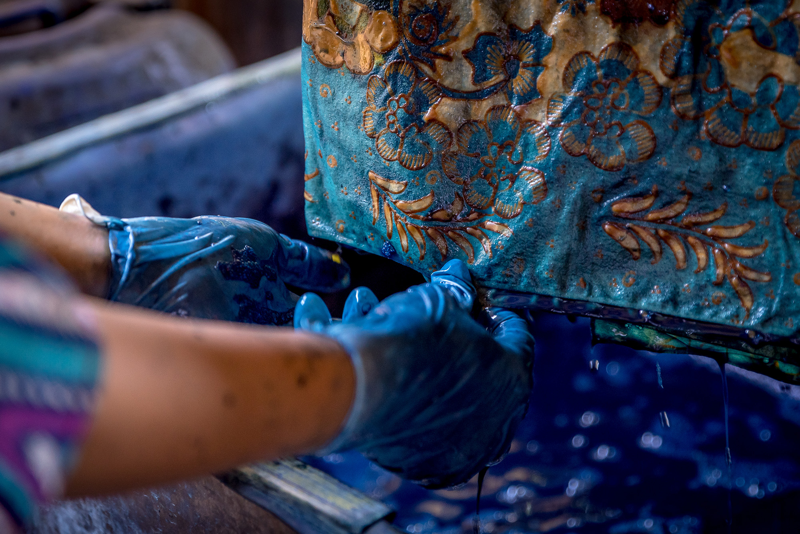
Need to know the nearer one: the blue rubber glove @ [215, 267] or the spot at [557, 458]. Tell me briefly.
I'd say the blue rubber glove @ [215, 267].
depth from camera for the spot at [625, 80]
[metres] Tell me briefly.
0.551 m.
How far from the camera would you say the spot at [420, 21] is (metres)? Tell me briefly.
The camera is 0.593 m from the spot at [420, 21].
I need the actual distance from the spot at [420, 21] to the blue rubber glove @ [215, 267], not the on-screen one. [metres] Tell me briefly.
0.228 m
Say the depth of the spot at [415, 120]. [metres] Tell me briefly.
Estimated at 0.618 m.
